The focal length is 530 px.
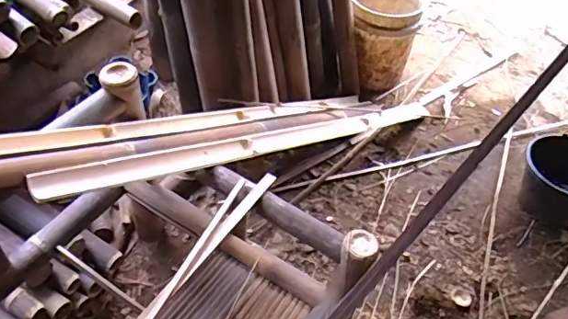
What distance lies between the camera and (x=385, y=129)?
6.383 feet

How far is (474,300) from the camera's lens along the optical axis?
1541 millimetres

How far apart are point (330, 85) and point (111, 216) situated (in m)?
0.945

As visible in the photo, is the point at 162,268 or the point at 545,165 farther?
the point at 545,165

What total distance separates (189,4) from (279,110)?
41.5cm

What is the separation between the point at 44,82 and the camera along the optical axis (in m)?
1.779

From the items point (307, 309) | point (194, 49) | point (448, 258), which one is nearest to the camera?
point (307, 309)

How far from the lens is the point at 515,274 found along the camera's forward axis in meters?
1.607

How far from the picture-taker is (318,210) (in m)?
1.713

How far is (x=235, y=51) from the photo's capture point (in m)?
1.500

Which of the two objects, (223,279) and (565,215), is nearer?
(223,279)

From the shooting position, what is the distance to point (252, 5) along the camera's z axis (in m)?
1.494

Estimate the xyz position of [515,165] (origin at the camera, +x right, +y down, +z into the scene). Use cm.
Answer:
(82.0, 2.0, 185.7)

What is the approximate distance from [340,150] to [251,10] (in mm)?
614

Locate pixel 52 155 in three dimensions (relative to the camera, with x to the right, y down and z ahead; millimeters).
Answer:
(-421, -7, 955)

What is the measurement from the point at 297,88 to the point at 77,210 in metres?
0.858

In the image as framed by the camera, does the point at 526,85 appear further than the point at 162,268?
Yes

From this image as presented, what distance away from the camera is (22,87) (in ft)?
5.584

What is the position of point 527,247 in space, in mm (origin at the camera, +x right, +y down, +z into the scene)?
(774, 280, 1667)

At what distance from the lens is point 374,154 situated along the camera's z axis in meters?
1.881

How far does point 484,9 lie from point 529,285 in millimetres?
1505

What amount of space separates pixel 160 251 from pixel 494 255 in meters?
1.029

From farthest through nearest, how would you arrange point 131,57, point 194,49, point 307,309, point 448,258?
point 131,57 > point 448,258 > point 194,49 > point 307,309
